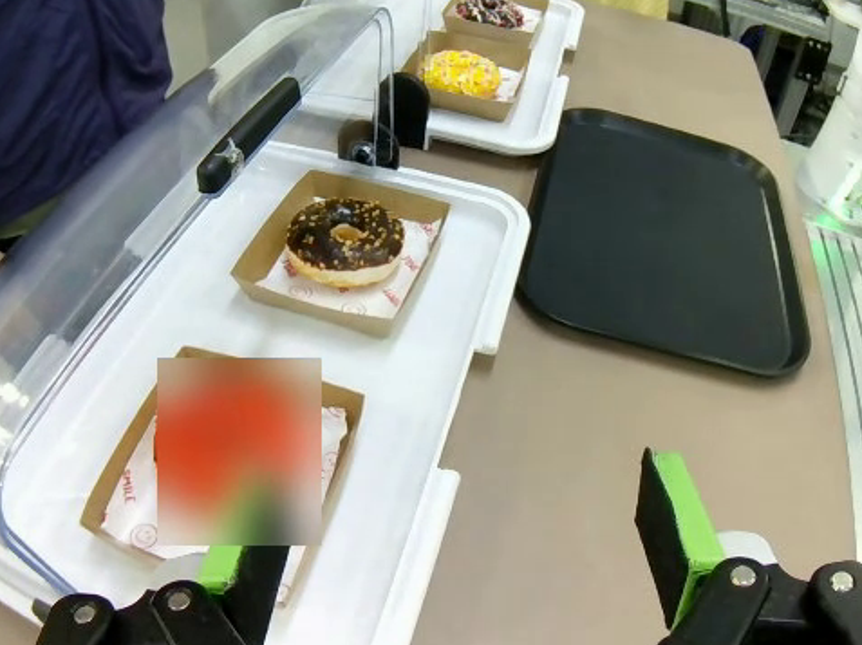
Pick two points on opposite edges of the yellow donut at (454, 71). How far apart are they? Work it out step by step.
Actual span ≈ 8.5 cm
Edge pixels: (424, 66), (499, 78)
Span in the image = √((499 - 424)² + (78 - 66)²) = 76 px
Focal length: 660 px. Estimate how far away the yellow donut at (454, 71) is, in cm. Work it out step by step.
Depth = focal length × actual span / span in the image = 660 × 8.5 / 76 = 73.8 cm
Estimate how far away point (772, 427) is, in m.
0.435
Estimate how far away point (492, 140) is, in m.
0.631
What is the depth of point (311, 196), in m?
0.564
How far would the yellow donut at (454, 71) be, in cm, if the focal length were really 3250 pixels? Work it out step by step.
Depth = focal length × actual span / span in the image = 3250 × 8.5 / 76 = 363.5 cm
